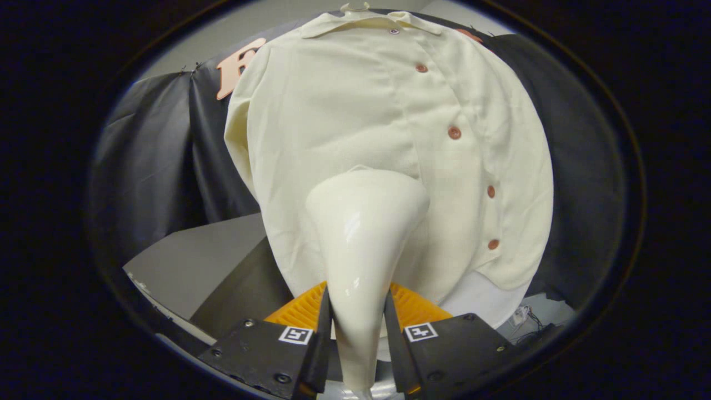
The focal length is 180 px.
The camera is separated from the surface at [278, 86] by 5.6 inches.
The camera is separated from the cream button-up shirt at [355, 105] by 5.8 inches.
The camera is separated from the surface at [317, 335] by 2.6 inches.
The camera is separated from the surface at [499, 203] by 6.6 inches.
The camera is separated from the surface at [263, 155] by 6.4 inches.
The camera is separated from the surface at [393, 130] by 6.0 inches.
When the surface at [371, 311] and the surface at [299, 222] are compared by camera distance, the farther is the surface at [299, 222].
The actual distance between the surface at [299, 222] and the cream button-up shirt at [355, 105] is close to 5.6 inches.
